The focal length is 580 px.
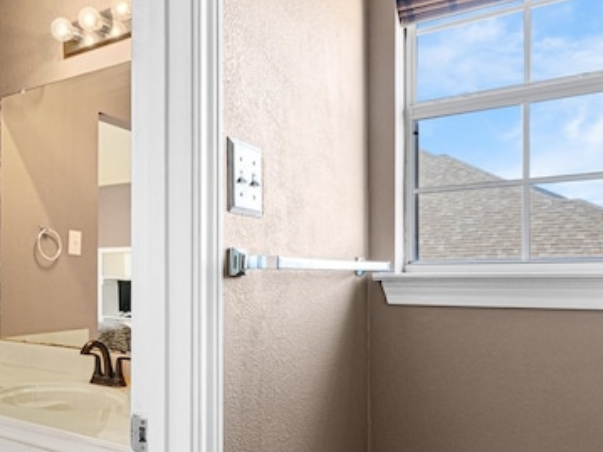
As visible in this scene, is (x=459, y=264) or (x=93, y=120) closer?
(x=459, y=264)

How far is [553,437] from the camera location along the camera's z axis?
1473 mm

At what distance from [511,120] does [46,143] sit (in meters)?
1.70

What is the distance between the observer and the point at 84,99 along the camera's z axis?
2.15 meters

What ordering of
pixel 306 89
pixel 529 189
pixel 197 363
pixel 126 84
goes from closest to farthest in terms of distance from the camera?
1. pixel 197 363
2. pixel 306 89
3. pixel 529 189
4. pixel 126 84

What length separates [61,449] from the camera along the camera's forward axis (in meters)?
1.32

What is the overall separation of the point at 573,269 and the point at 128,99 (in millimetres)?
1495

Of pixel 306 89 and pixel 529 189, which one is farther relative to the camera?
pixel 529 189

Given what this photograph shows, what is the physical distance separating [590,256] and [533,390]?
36 cm

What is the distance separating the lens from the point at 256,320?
1088 mm

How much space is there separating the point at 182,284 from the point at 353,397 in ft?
2.69

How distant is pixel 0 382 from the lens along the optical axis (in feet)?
6.47

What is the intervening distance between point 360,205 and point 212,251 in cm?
77

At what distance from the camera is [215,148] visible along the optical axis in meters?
0.94

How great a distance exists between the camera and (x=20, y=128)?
2.33 metres

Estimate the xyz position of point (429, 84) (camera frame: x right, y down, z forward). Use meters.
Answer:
(0.35, -0.40, 1.75)

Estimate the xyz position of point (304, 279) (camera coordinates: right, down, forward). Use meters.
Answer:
(0.00, 0.12, 1.30)

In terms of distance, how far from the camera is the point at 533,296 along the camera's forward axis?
1496 millimetres

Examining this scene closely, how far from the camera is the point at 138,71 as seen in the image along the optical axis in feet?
3.16

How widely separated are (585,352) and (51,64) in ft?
6.80

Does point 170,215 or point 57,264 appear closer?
point 170,215

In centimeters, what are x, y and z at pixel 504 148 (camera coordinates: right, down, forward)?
(53, -20, 166)

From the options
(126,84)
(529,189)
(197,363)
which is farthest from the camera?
(126,84)
